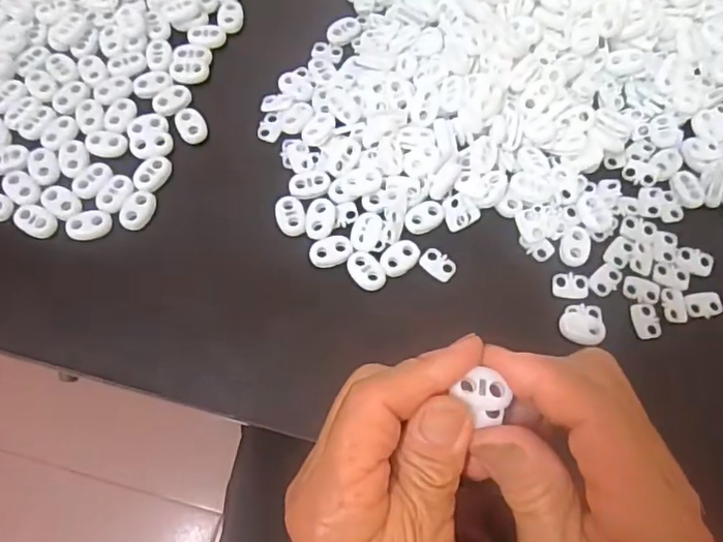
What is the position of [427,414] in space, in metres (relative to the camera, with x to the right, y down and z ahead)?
(0.022, 0.048, 0.196)

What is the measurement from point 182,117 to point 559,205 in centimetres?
21.4

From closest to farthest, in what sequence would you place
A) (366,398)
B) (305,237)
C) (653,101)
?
(366,398), (305,237), (653,101)

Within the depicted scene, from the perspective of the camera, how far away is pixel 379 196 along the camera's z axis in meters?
0.314

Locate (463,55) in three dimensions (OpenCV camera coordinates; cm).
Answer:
(5.8, -12.2, 33.0)

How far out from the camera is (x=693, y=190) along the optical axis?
32.0 centimetres

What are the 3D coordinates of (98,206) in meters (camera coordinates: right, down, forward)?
(-0.138, -0.034, 0.309)

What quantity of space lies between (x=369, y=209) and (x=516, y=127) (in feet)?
0.311

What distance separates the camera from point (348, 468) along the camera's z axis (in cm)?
18.5

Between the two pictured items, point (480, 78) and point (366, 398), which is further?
point (480, 78)

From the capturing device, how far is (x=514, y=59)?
0.334m

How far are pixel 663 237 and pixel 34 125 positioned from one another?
0.349 meters

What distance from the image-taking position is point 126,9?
0.354 meters

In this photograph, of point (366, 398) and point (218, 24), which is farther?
point (218, 24)

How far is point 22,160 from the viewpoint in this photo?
317 mm

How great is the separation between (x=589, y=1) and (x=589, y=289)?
0.173 m

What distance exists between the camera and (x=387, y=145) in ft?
1.048

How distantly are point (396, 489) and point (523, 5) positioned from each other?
0.946ft

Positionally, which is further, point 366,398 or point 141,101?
point 141,101

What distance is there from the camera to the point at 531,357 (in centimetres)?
20.5

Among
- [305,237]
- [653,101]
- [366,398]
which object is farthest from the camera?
[653,101]

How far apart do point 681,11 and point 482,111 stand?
0.150 metres

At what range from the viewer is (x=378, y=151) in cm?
32.1
